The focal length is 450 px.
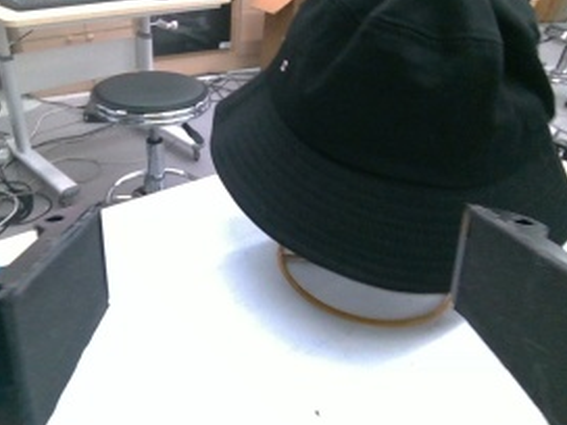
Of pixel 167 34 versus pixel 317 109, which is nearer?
pixel 317 109

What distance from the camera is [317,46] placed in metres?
0.296

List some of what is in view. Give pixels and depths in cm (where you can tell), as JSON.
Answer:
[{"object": "round gold wire stand", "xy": [357, 311]}, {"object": "hat", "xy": [401, 113], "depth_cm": 27.2}]

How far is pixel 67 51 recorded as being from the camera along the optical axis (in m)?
1.628

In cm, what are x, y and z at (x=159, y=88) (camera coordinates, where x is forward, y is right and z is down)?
(117.5, -33.3, -33.3)

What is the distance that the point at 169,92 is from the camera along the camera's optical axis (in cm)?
116.1

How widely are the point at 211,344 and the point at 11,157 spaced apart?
5.578 feet

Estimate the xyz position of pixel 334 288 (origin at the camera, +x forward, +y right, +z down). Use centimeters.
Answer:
(39.0, 4.2, 6.4)

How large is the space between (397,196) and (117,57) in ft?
5.843

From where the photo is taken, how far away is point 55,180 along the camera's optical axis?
149.5 centimetres

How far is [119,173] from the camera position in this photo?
1708mm

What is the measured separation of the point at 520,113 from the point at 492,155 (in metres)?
0.030

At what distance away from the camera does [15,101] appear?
1.498 meters

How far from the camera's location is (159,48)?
2.537m

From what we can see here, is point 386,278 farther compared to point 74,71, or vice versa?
point 74,71

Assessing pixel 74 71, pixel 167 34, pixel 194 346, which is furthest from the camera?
pixel 167 34

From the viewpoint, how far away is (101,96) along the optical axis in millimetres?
1096

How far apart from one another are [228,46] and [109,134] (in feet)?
3.725
